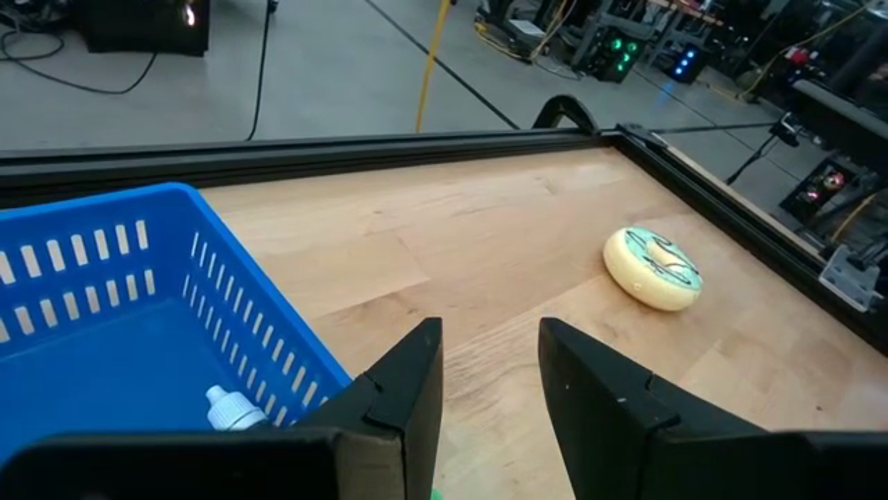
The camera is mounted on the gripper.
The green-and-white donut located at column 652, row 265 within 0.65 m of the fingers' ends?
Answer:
yep
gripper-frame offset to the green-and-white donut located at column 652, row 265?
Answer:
0.148 m right, then 0.071 m down, then 0.227 m forward
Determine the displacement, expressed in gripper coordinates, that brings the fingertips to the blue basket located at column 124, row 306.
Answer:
0.151 m left, then 0.032 m down, then 0.077 m forward
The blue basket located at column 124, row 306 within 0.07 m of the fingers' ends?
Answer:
nope
